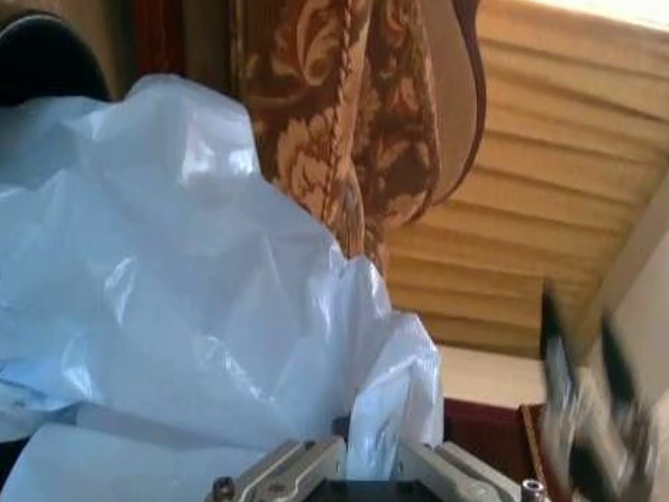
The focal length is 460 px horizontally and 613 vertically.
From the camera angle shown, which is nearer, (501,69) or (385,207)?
(385,207)

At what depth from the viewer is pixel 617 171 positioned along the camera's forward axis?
2588 mm

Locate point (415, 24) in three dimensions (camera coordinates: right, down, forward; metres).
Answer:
(0.240, -0.503, 1.388)

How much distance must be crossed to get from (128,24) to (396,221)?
110.5cm

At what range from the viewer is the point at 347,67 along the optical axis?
0.77 m

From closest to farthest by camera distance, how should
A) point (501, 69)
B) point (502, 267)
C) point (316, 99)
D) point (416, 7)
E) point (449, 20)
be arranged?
1. point (316, 99)
2. point (416, 7)
3. point (449, 20)
4. point (501, 69)
5. point (502, 267)

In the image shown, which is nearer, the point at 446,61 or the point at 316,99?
the point at 316,99

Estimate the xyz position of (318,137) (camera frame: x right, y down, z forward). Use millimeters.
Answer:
(-27, -146, 809)

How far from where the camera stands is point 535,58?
2.29 m

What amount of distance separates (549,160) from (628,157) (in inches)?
16.88

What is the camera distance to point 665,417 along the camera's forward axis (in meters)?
2.27

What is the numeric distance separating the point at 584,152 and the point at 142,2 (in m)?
2.46

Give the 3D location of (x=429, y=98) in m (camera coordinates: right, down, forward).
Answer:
(0.315, -0.379, 1.547)

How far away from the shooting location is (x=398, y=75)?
4.728ft

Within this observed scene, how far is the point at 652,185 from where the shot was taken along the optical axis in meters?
2.62

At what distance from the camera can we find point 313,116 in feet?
2.57

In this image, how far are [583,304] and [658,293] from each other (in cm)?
65.1

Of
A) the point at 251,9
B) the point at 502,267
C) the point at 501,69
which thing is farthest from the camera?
the point at 502,267

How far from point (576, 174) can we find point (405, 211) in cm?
141.9

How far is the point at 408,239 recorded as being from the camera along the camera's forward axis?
2981mm

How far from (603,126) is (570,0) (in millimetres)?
568

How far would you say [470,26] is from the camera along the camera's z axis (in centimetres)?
170.6

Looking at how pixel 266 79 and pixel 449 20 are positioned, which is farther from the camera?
pixel 449 20
